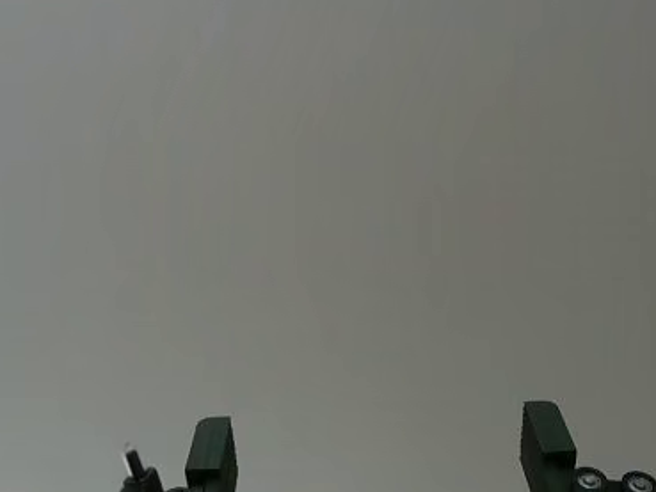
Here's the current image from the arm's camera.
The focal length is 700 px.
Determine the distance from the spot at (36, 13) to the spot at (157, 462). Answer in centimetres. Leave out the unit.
26.0

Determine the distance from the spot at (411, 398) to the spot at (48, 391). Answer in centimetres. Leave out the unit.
21.7

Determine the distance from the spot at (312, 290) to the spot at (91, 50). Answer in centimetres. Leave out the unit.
16.7

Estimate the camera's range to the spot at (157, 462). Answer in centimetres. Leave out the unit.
42.4

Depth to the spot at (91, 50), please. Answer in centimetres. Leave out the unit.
35.9

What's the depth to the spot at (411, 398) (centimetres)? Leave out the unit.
38.0

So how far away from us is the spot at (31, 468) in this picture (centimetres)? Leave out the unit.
44.5

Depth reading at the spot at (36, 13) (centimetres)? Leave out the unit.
35.9

